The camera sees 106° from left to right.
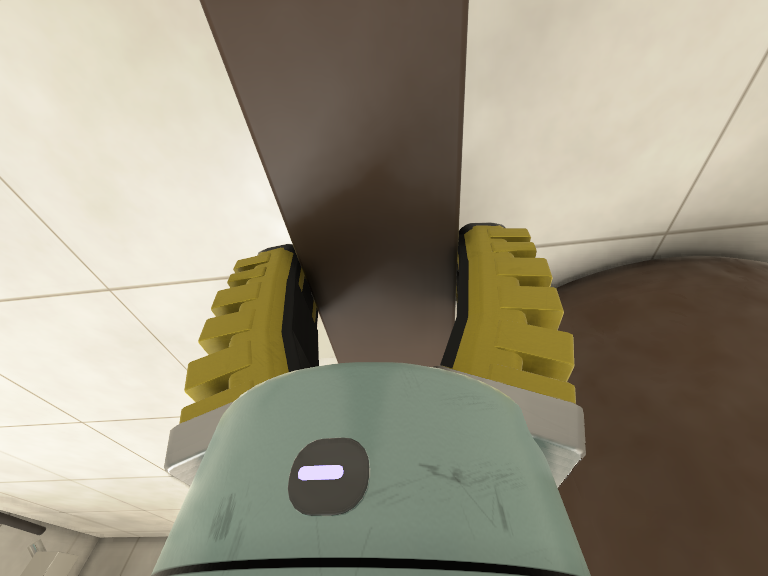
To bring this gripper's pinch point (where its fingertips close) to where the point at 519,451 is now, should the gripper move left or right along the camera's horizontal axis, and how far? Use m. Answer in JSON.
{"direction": "right", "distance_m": 0.021}

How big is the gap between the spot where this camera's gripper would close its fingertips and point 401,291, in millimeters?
9

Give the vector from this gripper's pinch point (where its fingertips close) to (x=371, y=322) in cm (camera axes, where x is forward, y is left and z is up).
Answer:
(1.3, 0.5, -1.9)

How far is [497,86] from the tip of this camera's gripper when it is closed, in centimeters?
18.8

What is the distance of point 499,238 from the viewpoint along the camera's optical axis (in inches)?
3.94

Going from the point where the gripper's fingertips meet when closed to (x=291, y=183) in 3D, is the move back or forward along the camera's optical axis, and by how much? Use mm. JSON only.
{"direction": "back", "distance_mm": 28}

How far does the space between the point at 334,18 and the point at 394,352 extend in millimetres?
123

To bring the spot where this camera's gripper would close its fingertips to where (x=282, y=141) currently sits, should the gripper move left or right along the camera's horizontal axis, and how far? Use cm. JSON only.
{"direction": "left", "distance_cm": 2.8}

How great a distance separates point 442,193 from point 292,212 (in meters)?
0.049

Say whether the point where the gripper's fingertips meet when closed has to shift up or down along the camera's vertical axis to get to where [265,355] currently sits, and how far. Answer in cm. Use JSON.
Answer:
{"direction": "down", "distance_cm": 2.0}

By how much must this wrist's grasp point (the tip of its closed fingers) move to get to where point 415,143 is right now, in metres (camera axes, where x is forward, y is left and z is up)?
(-0.036, -0.010, 0.038)

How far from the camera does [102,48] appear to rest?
19.8 cm

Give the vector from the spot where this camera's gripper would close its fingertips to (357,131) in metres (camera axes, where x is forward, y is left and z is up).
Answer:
(-0.037, 0.006, 0.040)

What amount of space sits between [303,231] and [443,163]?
5.1 centimetres

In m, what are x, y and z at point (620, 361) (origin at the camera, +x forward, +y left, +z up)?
(0.237, -0.192, -0.060)

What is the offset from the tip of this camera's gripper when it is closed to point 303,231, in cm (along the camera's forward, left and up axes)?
(-1.7, 2.7, 1.6)

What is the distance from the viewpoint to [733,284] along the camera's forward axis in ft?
0.822

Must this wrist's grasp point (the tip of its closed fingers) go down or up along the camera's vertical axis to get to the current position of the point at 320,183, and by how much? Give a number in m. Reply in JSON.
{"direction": "up", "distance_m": 0.029}

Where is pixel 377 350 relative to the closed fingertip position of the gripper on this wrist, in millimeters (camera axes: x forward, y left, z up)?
(26, 2, -34)

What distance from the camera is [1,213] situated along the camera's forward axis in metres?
0.278
